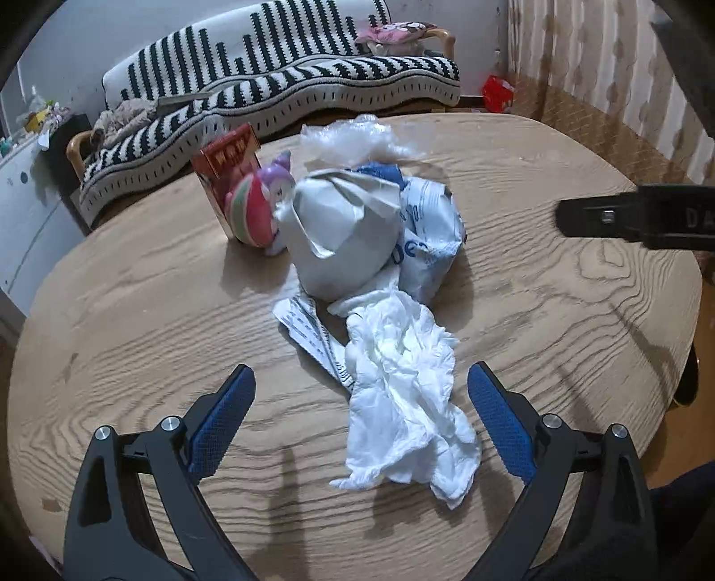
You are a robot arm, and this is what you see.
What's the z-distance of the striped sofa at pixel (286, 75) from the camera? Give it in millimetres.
744mm

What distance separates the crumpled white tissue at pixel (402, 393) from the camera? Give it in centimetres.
10.4cm

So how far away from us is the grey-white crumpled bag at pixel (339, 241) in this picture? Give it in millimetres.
137mm

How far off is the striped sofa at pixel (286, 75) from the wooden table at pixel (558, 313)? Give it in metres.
1.063m

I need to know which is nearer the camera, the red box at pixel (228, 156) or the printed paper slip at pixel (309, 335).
the printed paper slip

